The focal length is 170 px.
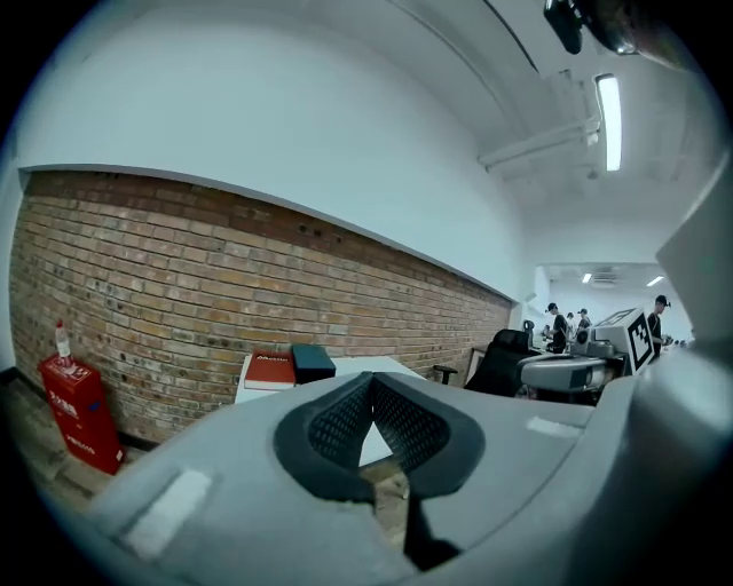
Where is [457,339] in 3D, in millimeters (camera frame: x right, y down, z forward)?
(852, 473, 1534)

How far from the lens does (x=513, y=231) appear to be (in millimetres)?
2032

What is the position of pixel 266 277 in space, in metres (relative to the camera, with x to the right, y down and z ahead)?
(-0.464, -0.059, 0.709)

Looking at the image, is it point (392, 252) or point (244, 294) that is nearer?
point (244, 294)

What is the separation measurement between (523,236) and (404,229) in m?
3.034

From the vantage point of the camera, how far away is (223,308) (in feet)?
2.024

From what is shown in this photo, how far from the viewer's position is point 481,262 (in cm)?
142.6

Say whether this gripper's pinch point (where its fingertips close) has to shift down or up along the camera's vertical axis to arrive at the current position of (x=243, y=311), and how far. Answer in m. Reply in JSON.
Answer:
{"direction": "down", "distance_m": 0.041}

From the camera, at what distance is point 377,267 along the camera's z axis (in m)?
1.011

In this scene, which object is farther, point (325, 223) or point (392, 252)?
point (392, 252)

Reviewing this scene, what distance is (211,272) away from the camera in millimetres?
583

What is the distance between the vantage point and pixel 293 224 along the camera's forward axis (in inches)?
29.75

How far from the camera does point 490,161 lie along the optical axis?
1448 millimetres

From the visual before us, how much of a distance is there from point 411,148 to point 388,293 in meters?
0.984

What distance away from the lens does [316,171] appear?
0.653 metres

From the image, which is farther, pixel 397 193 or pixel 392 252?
pixel 392 252

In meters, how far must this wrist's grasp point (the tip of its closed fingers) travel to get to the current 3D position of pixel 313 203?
0.737

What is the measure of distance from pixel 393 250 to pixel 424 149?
79.3 cm

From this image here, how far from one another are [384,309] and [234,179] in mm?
991

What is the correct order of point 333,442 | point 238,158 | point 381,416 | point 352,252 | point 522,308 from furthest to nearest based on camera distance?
point 522,308
point 352,252
point 238,158
point 381,416
point 333,442

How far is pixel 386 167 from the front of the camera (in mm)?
839

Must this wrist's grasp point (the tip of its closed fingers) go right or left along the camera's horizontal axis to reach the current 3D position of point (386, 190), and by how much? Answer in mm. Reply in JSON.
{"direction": "right", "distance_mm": 84}

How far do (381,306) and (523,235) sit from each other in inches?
127.26

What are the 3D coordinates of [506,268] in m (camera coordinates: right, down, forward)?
(1.737, -0.282, 1.842)

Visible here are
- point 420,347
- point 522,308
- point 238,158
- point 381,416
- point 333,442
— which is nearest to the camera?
point 333,442

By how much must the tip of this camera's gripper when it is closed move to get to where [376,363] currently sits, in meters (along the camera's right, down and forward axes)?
(0.030, 0.356, 0.814)

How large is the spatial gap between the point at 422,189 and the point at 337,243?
2.136ft
